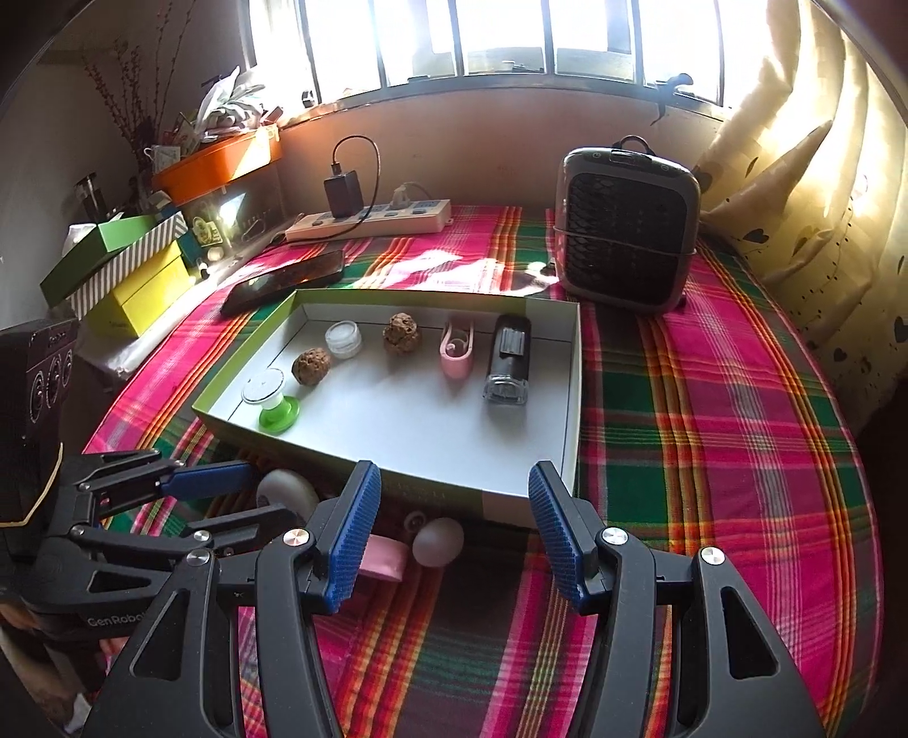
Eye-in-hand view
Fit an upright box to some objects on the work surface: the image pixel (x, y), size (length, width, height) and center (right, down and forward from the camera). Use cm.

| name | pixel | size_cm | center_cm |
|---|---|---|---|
| white ball | [439, 542] | [2.4, 1.7, 2.4] | [-0.6, 8.2, 14.5] |

